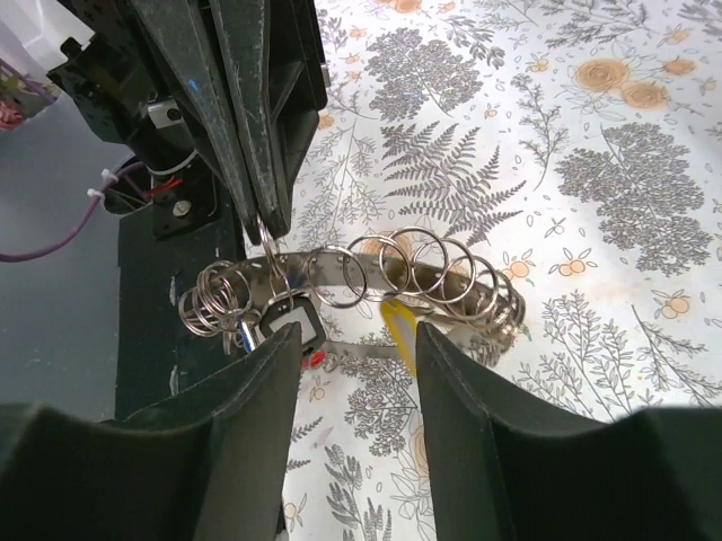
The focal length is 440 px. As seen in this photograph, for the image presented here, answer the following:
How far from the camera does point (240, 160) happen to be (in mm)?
136

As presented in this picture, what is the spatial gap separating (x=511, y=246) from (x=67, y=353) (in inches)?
15.19

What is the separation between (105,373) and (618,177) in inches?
16.87

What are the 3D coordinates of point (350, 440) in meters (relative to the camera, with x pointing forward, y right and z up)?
(0.281, -0.007, -0.105)

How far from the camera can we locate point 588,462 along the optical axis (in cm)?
4.3

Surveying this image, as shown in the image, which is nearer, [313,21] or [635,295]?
[313,21]

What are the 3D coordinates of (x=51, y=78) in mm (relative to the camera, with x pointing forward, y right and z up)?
(354, -250, 159)

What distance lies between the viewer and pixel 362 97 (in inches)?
17.31

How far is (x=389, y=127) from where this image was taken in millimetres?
408

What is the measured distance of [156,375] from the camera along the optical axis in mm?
348

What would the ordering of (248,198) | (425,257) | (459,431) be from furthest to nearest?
1. (425,257)
2. (248,198)
3. (459,431)

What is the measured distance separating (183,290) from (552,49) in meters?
0.395

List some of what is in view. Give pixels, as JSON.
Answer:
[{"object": "keys", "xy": [289, 324]}]

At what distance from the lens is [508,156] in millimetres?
354

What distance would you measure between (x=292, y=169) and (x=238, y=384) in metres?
0.097

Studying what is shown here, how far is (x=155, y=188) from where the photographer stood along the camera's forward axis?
45.0cm

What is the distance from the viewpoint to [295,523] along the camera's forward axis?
0.266 meters
